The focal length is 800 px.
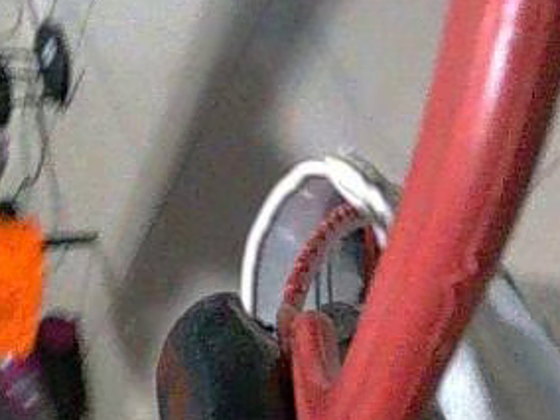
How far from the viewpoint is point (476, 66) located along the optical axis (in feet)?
0.203

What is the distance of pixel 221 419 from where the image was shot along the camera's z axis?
0.067 m

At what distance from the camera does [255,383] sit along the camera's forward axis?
72 mm

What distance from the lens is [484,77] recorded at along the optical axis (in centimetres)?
6.2

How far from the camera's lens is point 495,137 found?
0.061 m

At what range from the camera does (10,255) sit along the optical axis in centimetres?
79.0

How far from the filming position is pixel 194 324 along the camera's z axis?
0.295 feet

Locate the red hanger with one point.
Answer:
[468, 146]
